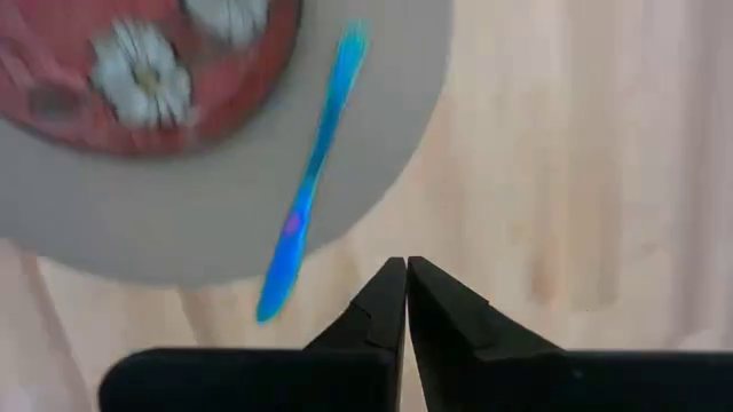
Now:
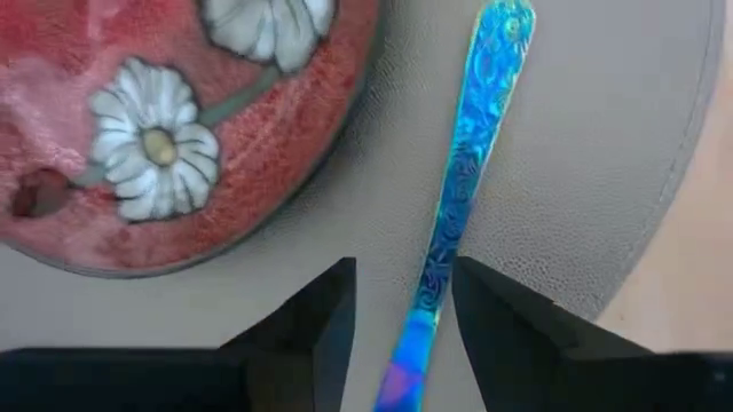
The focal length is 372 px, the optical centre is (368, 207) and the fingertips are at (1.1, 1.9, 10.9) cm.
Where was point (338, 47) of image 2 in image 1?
[270, 38]
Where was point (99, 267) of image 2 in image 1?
[111, 152]
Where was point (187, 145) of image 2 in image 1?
[169, 80]
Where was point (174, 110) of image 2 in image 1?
[159, 56]
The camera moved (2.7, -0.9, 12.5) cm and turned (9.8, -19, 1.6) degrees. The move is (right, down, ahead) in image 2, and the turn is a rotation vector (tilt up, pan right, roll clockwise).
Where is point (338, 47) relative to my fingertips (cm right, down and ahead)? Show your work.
In image 1: (270, 38)
Lens distortion: small
Without the rotation = (270, 38) rotated by (-9.8, 19, -1.6) degrees = (394, 115)
Disparity in y = 115 - 47 = 68 px
Pixels from centre = 115 - 207 = -92 px
Depth = (focal length * move down - pixels from centre * move ahead) / disparity = (372 * (-0.9) - (-92) * 12.5) / 68 = (-334.8 - (-1150)) / 68 = 815.2 / 68 = 12.0 cm
Right of the camera = (x - centre x) * depth / focal length = (338 - 368) * 12.0 / 372 = -1.0 cm
Down from the camera = (y - centre y) * depth / focal length = (47 - 207) * 12.0 / 372 = -5.2 cm
From the fingertips = (right, down, depth) - fingertips = (-1.0, -5.2, 12.0) - (1.1, 1.9, 10.9) = (-2.1, -7.1, 1.1) cm
If I closed now, would that point be between the fingertips? no
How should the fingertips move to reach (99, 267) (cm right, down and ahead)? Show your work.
In image 1: (111, 152)
Lens distortion: small
Without the rotation = (111, 152) rotated by (-9.8, 19, -1.6) degrees = (265, 224)
Disparity in x = 265 - 99 = 166 px
Pixels from centre = 265 - 368 = -103 px
Depth = (focal length * move right - pixels from centre * move ahead) / disparity = (372 * 2.7 - (-103) * 12.5) / 166 = (1004.4 - (-1287.5)) / 166 = 2291.9 / 166 = 13.8 cm
Right of the camera = (x - centre x) * depth / focal length = (99 - 368) * 13.8 / 372 = -10.0 cm
Down from the camera = (y - centre y) * depth / focal length = (267 - 207) * 13.8 / 372 = 2.2 cm
From the fingertips = (right, down, depth) - fingertips = (-10.0, 2.2, 13.8) - (1.1, 1.9, 10.9) = (-11.1, 0.3, 2.9) cm
If I closed now, would that point be between the fingertips? no
